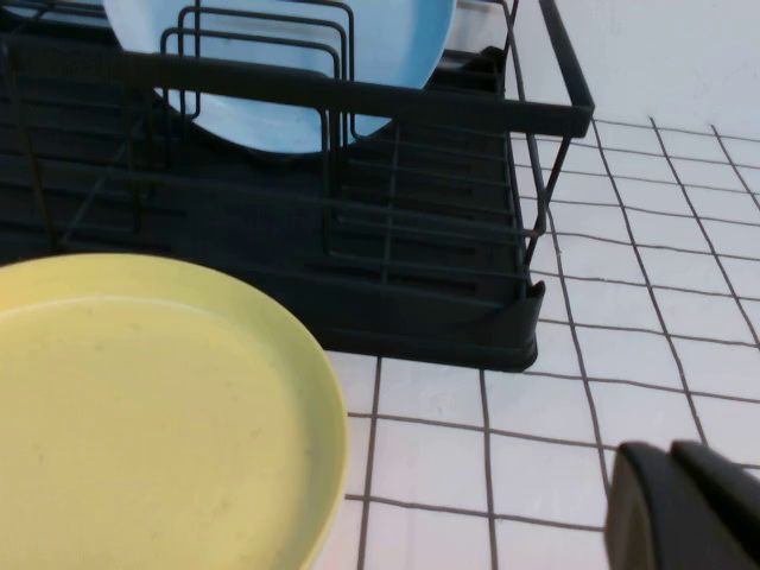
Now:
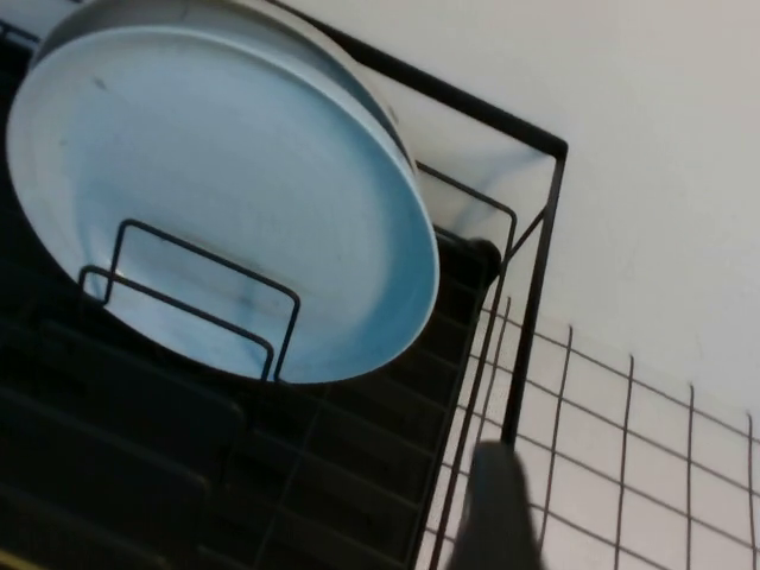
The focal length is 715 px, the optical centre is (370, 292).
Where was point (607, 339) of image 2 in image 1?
[625, 107]
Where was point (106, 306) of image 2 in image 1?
[195, 121]
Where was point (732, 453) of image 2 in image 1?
out of view
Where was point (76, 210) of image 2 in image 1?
[151, 30]
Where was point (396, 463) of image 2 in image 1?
[476, 192]
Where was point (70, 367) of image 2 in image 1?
[181, 174]
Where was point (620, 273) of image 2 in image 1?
[611, 28]
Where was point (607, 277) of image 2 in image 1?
[602, 37]
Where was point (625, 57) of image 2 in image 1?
out of view
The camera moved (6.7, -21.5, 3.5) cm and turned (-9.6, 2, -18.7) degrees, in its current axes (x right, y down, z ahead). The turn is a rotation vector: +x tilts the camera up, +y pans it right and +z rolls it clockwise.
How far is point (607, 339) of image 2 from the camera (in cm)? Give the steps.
Match in image 1: (625, 107)
Lens distortion: small
Corrected for the turn = (625, 107) rotated by (9.6, -2, 18.7) degrees = (676, 71)
Shift in y = 71 - 339 = -268 px
Pixels from centre = 71 - 292 = -221 px
Depth = (focal length * move down - pixels from centre * move ahead) / shift = (715 * (-21.5) - (-221) * 3.5) / (-268) = (-15372.5 - (-773.5)) / (-268) = -14599 / (-268) = 54.5 cm
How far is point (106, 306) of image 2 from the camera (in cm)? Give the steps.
Match in image 1: (195, 121)
Lens distortion: small
Corrected for the turn = (195, 121) rotated by (9.6, -2, 18.7) degrees = (246, -68)
Shift in y = -68 - 306 = -374 px
Pixels from centre = -68 - 292 = -360 px
Depth = (focal length * move down - pixels from centre * move ahead) / shift = (715 * (-21.5) - (-360) * 3.5) / (-374) = (-15372.5 - (-1260)) / (-374) = -14112.5 / (-374) = 37.7 cm
